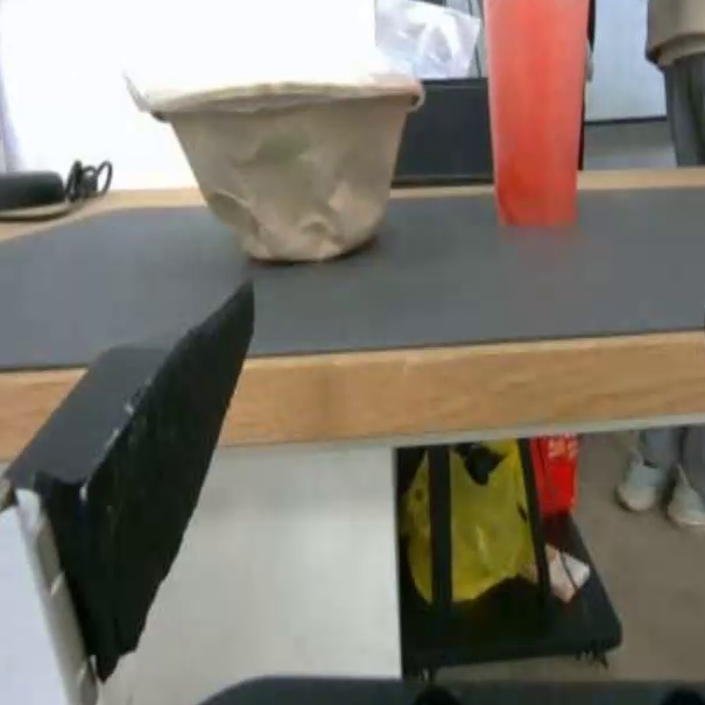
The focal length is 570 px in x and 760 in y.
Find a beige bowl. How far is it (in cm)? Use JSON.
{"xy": [293, 162], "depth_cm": 27.5}
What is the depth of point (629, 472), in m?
1.58
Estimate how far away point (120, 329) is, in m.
0.23
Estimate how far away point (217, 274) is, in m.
0.31
